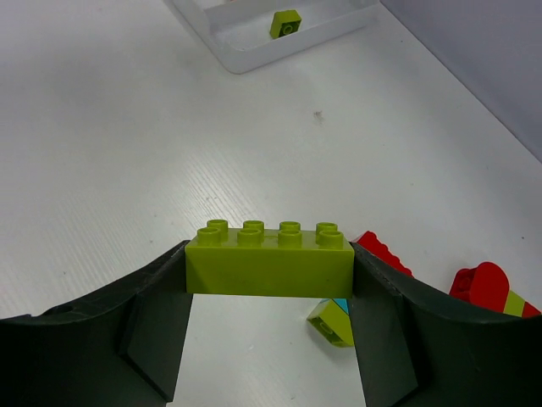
Quick one: the spot at pixel (35, 39) or the lime brick at (285, 23), which is farther out from the camera? Tell me briefly. The lime brick at (285, 23) is further.
Quick one: the spot at pixel (180, 302) or the spot at pixel (199, 106), which is farther out from the camera? Tell me briefly. The spot at pixel (199, 106) is further.
Quick one: the spot at pixel (70, 275) or the spot at pixel (483, 57), which is farther out from the camera? Tell me briefly. The spot at pixel (483, 57) is further.
Quick one: the spot at pixel (390, 223) or the spot at pixel (508, 70), which is farther out from the camera? Tell me briefly. The spot at pixel (508, 70) is further.
Can you measure the lime brick at (285, 23) to the spot at pixel (199, 106)? Tell me briefly. Approximately 16.8cm.
Please determine how far apart the spot at pixel (70, 275) and the spot at pixel (390, 223) are. Tell me briefly. I get 31.8cm.
